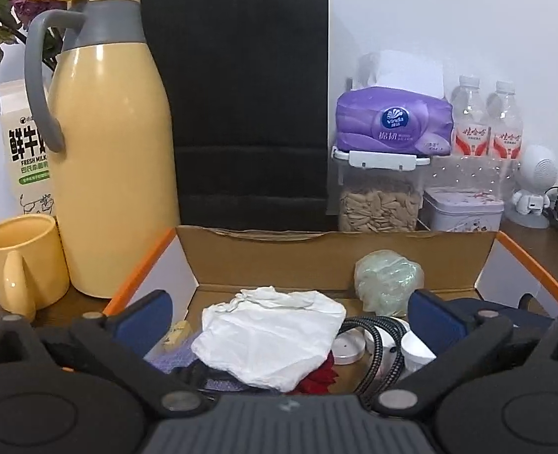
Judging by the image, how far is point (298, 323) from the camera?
0.229m

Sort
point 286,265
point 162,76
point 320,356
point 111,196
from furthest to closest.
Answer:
1. point 162,76
2. point 286,265
3. point 111,196
4. point 320,356

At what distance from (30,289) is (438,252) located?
41.1cm

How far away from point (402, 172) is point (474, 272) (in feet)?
0.479

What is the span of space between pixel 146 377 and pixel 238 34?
0.418m

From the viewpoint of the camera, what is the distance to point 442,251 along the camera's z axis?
1.127 ft

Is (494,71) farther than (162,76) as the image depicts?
Yes

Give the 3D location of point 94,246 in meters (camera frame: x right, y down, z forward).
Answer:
(-0.182, 0.021, 0.334)

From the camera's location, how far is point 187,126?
44.4 centimetres

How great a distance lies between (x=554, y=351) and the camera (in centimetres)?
6.7

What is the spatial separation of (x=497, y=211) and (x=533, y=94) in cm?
25.2

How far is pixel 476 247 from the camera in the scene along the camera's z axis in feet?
1.116

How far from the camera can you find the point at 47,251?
1.076 ft

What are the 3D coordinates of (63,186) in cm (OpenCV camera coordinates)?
(-20.7, -3.6, 31.3)

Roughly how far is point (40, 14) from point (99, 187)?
16.9cm

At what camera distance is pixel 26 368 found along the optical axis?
0.199 ft

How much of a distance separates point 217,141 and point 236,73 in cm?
8.7

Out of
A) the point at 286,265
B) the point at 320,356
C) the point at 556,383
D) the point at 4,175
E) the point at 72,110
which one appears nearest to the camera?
the point at 556,383

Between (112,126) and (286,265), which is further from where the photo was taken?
(286,265)

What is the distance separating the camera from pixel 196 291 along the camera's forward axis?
37.0 centimetres

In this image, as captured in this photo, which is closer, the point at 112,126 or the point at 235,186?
the point at 112,126

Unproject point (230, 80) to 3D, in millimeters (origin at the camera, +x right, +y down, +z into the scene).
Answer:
(-59, -175, 418)

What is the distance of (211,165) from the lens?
458 mm
